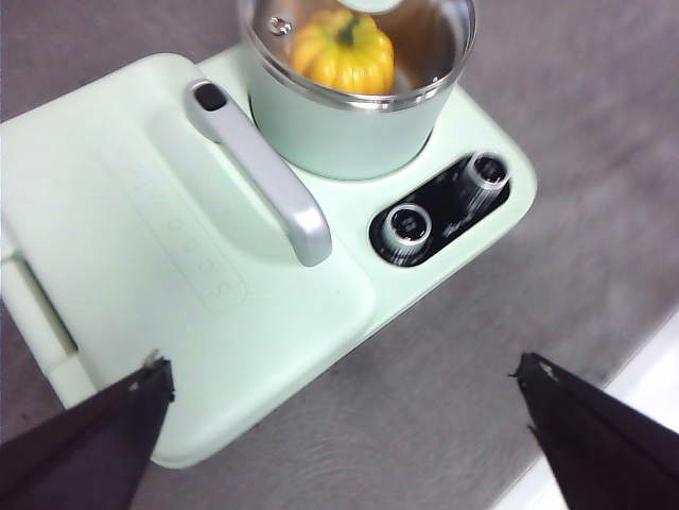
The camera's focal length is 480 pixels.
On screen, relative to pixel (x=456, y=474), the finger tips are higher.
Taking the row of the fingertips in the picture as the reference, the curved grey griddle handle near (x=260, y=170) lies above it.
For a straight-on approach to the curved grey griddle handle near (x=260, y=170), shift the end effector 5 centimetres to the left and 2 centimetres up.
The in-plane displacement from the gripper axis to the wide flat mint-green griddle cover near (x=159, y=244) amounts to 12 centimetres to the left and 3 centimetres down.
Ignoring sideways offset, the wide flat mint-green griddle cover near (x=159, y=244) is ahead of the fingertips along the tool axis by 18 centimetres.
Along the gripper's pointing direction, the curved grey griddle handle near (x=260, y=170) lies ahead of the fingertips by 18 centimetres.
